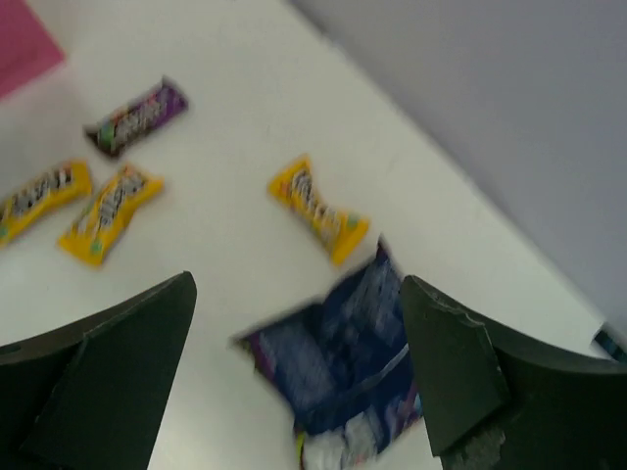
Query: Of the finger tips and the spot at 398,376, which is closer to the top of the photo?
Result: the finger tips
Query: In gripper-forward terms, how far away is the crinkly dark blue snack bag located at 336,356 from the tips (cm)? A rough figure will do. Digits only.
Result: 7
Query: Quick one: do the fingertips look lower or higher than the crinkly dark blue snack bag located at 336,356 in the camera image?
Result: higher
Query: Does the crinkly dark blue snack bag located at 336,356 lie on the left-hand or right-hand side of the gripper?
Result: right
